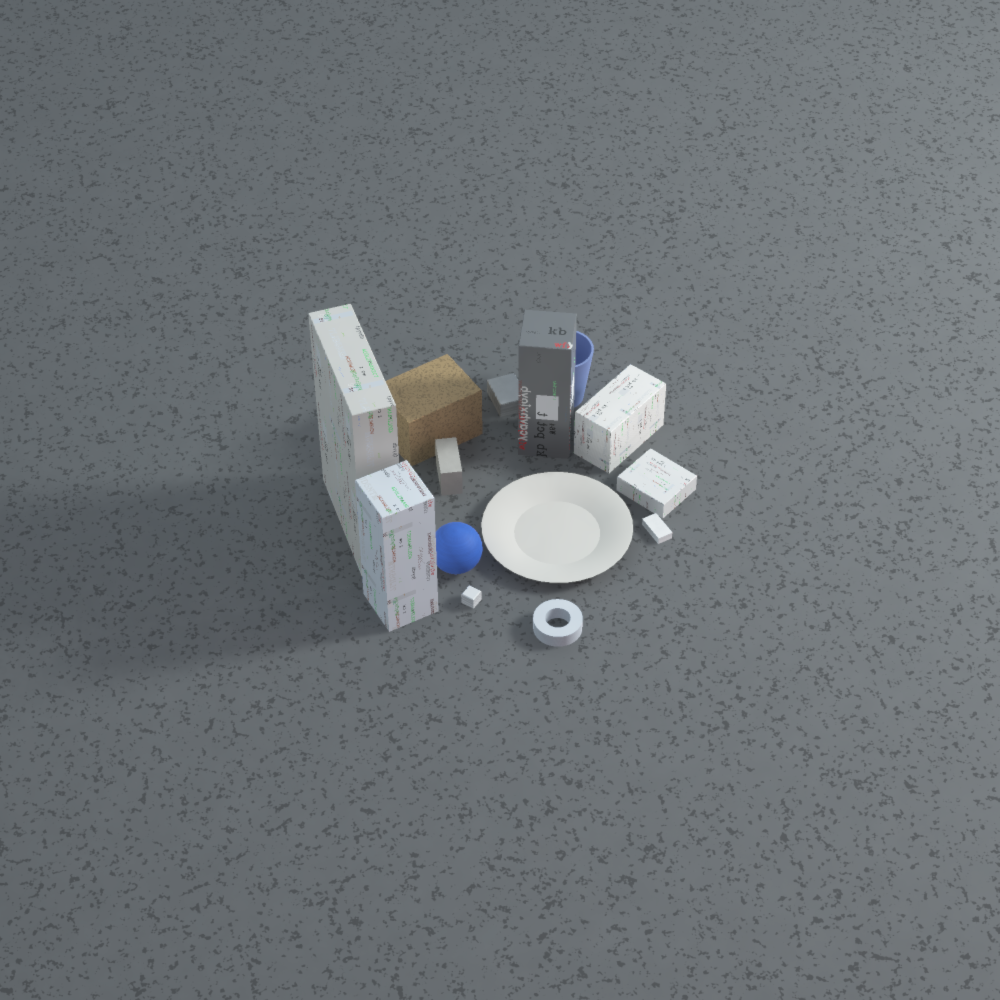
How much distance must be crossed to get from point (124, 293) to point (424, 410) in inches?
22.20

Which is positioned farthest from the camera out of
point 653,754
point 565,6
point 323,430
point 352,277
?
point 565,6

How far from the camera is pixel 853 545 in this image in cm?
277.6

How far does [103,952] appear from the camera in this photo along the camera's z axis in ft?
7.745

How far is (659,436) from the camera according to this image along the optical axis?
114.79 inches

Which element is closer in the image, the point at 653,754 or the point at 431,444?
the point at 653,754

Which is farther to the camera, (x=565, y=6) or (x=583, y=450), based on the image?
(x=565, y=6)

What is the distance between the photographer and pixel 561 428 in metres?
2.846

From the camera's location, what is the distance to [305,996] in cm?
232.2

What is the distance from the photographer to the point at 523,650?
2656 mm

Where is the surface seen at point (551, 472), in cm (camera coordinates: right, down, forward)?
(6.8, -3.6, 284.6)

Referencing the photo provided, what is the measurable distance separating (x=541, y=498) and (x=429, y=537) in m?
0.275

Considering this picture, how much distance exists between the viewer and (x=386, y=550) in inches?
101.18

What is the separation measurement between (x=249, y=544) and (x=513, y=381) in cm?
44.4

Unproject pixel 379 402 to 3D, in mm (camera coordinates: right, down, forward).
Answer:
(-142, -115, 2535)

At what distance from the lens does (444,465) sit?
2820 millimetres

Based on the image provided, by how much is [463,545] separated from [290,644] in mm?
249

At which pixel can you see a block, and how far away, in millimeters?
(504, 394), 2938 millimeters
